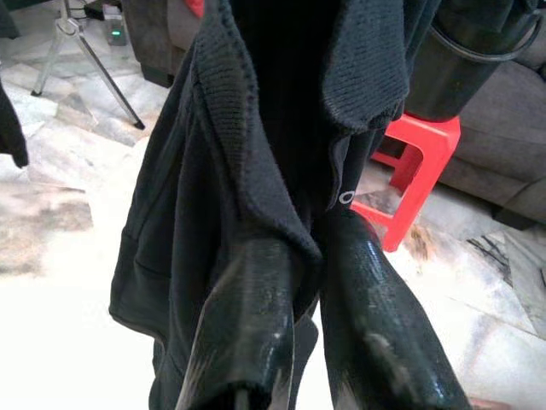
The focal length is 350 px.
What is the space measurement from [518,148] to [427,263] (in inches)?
17.81

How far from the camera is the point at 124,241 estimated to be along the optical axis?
21.3 cm

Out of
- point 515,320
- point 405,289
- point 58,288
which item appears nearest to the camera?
point 405,289

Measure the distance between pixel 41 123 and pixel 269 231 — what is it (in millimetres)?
1323

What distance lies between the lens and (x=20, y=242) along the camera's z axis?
846 millimetres

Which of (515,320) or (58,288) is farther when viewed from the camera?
(515,320)

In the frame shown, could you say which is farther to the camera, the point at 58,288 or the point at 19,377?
the point at 58,288

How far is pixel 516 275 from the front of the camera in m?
1.151

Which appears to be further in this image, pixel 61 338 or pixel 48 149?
pixel 48 149

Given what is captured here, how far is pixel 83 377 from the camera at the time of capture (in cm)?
69.9

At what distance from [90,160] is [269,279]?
1175 mm

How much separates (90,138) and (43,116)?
0.178m

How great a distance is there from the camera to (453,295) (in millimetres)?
1038

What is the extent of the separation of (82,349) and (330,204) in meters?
0.834

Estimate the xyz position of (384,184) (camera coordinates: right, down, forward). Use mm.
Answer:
(399, -74, 1267)

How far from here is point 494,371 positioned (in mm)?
907

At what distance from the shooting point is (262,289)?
0.196 ft

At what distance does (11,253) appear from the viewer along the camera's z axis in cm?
82.5

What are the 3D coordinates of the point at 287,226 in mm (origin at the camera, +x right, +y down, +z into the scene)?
(2, 5, 73)

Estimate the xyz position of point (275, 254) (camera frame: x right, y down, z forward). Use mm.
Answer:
(0, 10, 67)

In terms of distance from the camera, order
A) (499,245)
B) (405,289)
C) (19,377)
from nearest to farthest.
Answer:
1. (405,289)
2. (19,377)
3. (499,245)

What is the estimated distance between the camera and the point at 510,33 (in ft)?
2.121

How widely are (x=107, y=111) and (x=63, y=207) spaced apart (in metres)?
0.459
